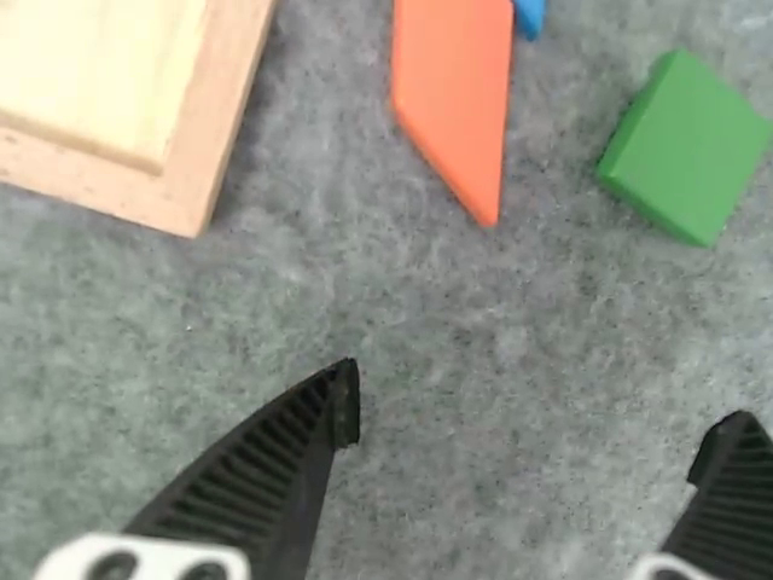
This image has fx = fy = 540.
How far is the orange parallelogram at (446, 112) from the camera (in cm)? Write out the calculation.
True size ≈ 2.5 cm
Endpoints: (395, 112), (506, 112)
Size in the image = 506 - 395 = 111 px
Distance = focal length · true size / size in the image = 540 · 2.5 / 111 = 12.2 cm
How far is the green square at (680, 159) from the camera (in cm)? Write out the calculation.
True size ≈ 3.6 cm
Endpoints: (645, 215), (727, 86)
Size in the image = √((727 - 645)² + (215 - 86)²) = 153 px
Distance = focal length · true size / size in the image = 540 · 3.6 / 153 = 12.7 cm
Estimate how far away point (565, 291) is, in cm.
14.1
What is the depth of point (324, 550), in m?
0.134
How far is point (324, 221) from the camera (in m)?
0.124
